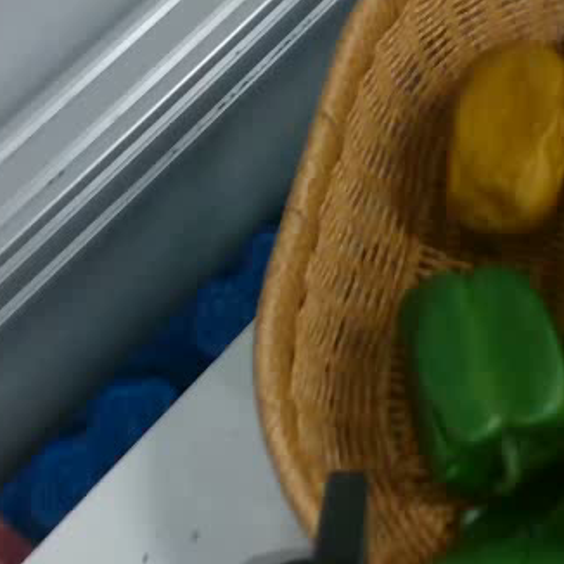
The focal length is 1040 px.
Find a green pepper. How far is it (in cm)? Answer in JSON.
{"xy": [493, 402], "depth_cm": 38.8}
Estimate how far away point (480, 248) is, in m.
0.48
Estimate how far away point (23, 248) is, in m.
0.57
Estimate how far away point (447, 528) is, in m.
0.43
